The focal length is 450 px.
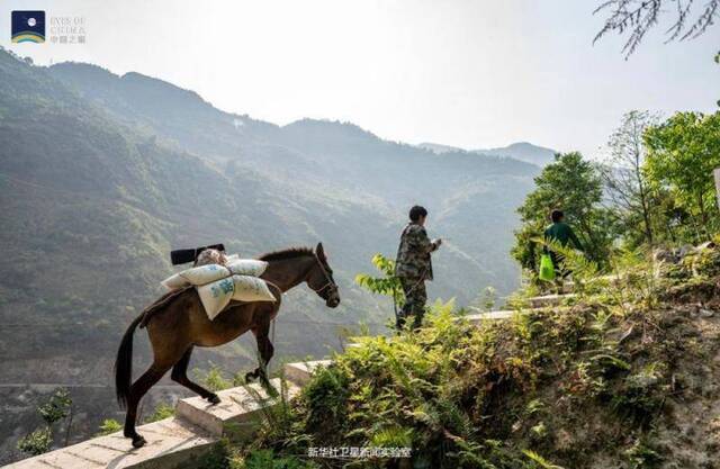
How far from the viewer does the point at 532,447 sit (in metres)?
3.31

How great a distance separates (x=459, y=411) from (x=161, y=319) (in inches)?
160

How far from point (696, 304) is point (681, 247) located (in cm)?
235

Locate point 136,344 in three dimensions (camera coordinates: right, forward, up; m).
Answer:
(-38.52, 76.94, -19.02)

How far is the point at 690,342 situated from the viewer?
3510 mm

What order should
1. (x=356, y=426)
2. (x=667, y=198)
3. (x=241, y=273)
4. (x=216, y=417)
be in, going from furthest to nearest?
(x=667, y=198)
(x=241, y=273)
(x=216, y=417)
(x=356, y=426)

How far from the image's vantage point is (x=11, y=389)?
57.7 m

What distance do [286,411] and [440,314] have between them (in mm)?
2147

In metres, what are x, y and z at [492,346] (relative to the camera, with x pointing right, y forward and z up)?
(1.32, 4.44, -1.12)

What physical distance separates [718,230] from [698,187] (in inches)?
767

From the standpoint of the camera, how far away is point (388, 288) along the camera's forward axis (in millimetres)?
7730

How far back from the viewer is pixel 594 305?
4438 mm

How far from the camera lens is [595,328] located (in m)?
4.05

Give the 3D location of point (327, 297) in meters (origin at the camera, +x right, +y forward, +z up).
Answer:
(-0.62, 8.66, -1.22)

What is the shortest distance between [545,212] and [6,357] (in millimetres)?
79706

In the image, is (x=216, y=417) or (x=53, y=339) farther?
(x=53, y=339)

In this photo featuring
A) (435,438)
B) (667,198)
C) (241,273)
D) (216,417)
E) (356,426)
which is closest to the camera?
(435,438)

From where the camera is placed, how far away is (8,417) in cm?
5078

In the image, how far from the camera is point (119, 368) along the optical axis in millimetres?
6004

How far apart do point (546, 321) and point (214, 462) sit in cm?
395

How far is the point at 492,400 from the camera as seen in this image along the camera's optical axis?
12.8 feet

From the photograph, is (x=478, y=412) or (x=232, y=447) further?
(x=232, y=447)

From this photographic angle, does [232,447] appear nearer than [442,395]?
No
